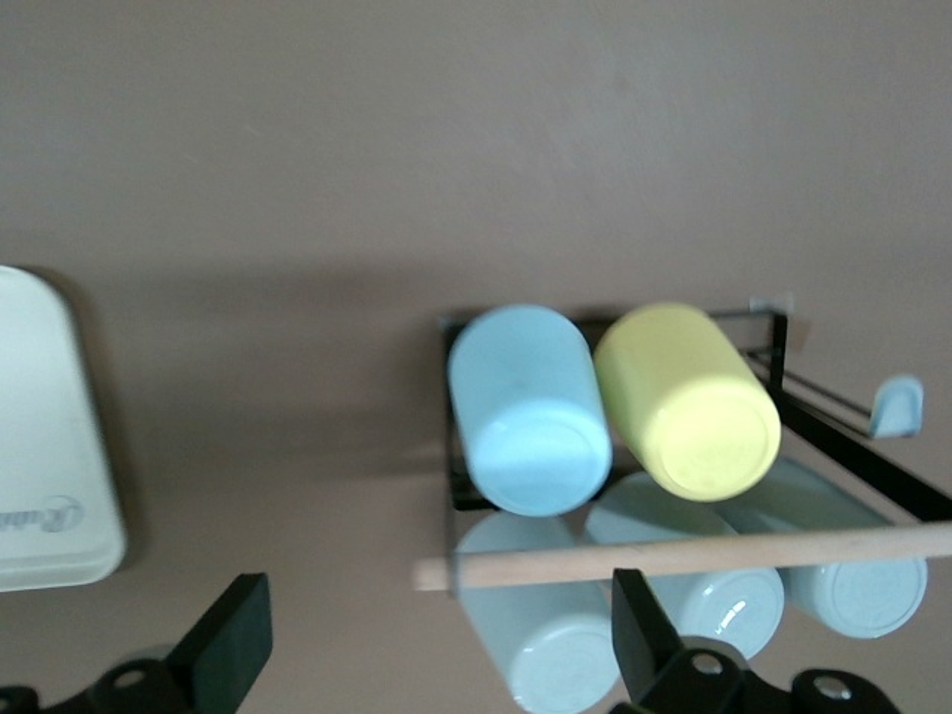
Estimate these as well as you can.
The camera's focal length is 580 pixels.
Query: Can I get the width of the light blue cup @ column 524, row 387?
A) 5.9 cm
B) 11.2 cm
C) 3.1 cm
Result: A) 5.9 cm
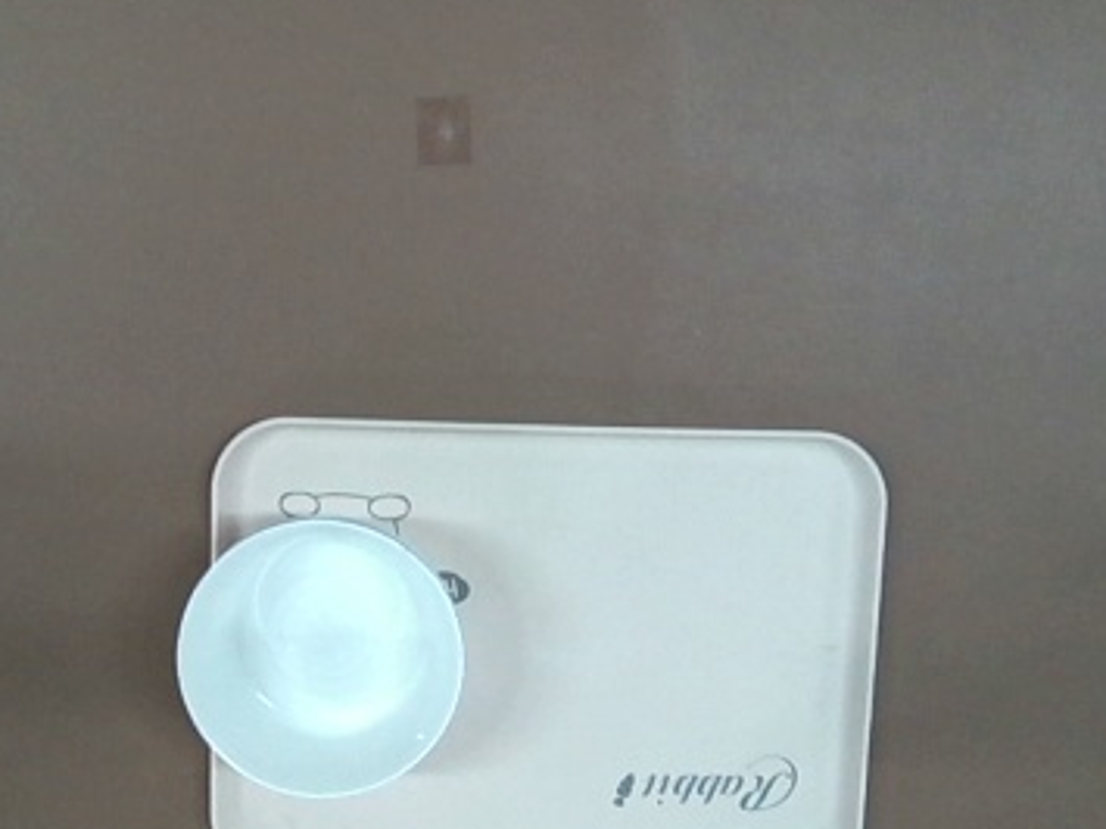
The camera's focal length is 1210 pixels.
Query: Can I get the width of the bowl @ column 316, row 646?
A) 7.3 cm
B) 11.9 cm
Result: B) 11.9 cm
